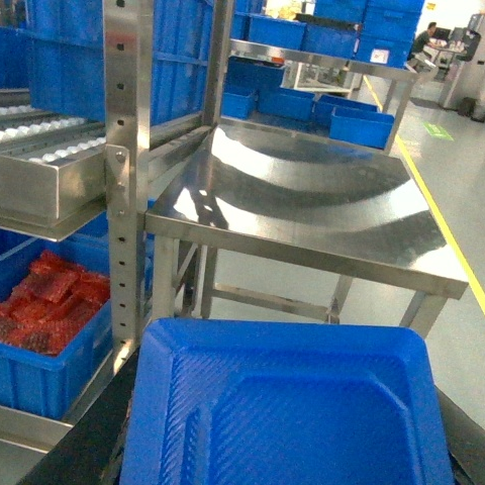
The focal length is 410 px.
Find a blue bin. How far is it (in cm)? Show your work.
Position in the image: (252, 403)
Edges: (133, 402), (438, 402)
Size in pixels = 438 - 133 = 305 px
Real size ~ 4.8 cm
Distance from the camera = focal length * real size / size in pixels = 410 * 4.8 / 305 = 6.5 cm
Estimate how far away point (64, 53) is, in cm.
92.0
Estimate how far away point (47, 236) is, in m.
0.53
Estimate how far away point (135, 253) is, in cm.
70.7
